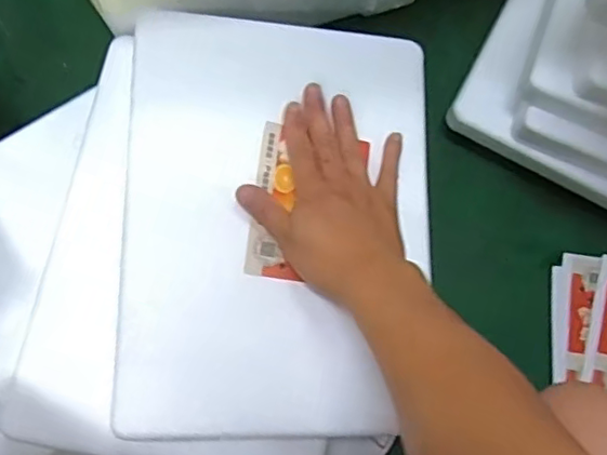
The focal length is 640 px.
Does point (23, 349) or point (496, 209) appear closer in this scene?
point (23, 349)

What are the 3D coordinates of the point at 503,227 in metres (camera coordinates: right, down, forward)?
(0.209, 0.000, 0.675)

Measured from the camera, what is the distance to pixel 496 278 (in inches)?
26.63

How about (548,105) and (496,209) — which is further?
(496,209)

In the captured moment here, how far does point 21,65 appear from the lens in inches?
27.25

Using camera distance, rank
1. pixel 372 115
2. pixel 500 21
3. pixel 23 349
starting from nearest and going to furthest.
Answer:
1. pixel 23 349
2. pixel 372 115
3. pixel 500 21

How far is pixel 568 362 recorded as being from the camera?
2.187 feet

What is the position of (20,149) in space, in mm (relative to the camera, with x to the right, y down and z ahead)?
(-257, -71, 574)

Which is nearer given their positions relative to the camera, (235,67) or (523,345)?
(235,67)

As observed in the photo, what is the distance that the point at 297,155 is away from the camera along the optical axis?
53.1cm

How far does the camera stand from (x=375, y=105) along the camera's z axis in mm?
567

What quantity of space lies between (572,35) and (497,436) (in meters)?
0.413

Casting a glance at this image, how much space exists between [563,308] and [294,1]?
41.6 cm

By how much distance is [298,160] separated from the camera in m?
0.529

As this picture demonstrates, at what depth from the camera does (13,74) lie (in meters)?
0.693

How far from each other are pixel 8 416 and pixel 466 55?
566mm

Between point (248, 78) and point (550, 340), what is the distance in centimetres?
41.0

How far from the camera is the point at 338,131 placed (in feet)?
1.770

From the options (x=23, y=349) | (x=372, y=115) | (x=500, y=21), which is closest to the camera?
(x=23, y=349)

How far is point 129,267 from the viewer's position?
500 mm

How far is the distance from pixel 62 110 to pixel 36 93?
145 millimetres

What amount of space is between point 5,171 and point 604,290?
1.982ft

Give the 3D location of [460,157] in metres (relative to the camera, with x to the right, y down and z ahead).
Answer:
(0.163, -0.073, 0.668)
